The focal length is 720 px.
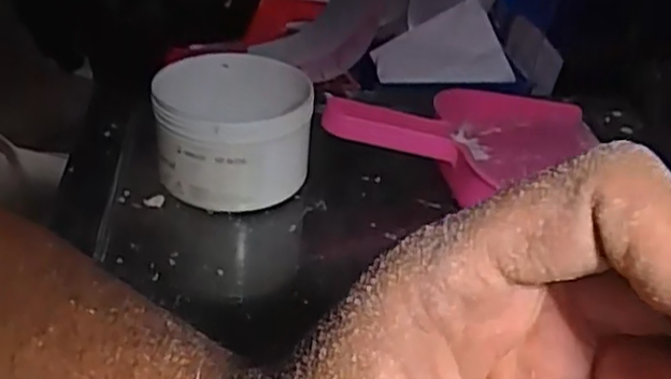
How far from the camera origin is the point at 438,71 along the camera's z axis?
650mm

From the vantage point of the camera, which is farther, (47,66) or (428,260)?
(47,66)

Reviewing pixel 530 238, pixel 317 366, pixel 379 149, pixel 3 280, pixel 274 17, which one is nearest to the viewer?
pixel 530 238

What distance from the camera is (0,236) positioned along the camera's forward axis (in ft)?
0.929

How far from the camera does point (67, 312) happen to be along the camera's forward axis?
237 millimetres

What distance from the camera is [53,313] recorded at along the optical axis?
0.237m

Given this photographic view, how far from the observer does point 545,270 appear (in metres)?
0.131

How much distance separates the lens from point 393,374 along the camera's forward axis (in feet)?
0.465

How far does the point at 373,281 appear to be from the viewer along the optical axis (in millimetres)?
147

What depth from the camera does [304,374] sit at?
0.509 feet

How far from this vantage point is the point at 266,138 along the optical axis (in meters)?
0.387

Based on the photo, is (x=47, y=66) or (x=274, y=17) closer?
(x=274, y=17)

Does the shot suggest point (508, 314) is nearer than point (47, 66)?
Yes

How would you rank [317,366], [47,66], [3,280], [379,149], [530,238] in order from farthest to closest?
1. [47,66]
2. [379,149]
3. [3,280]
4. [317,366]
5. [530,238]

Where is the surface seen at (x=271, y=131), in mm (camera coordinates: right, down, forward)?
(-34, -31, 385)

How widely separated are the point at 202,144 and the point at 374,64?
0.967 feet

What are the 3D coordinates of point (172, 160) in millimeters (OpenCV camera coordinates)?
(-93, -16, 410)

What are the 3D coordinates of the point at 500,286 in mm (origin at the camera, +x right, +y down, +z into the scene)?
(31, 18, 136)

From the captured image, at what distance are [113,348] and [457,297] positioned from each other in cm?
12.3

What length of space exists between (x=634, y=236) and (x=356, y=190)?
351 millimetres

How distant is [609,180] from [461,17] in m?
0.502

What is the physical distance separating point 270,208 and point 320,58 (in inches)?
8.61
